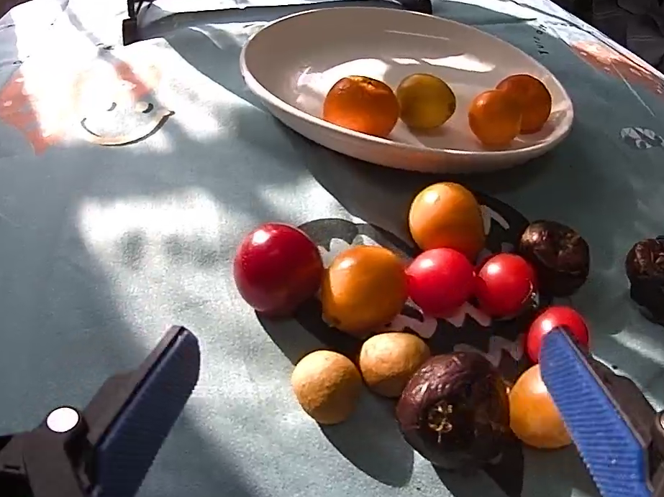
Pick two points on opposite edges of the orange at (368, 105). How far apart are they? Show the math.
Real span ≈ 4.5 cm
Endpoints: (328, 92), (399, 116)
Apparent span = sqrt((399 - 328)^2 + (116 - 92)^2) = 75 px
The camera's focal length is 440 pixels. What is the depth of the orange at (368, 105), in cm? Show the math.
Depth = focal length * real span / apparent span = 440 * 4.5 / 75 = 26.4 cm
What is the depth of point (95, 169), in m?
0.238
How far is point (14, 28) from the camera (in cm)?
40.4
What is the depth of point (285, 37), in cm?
35.4
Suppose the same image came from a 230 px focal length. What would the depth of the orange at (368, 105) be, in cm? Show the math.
Depth = focal length * real span / apparent span = 230 * 4.5 / 75 = 13.8 cm
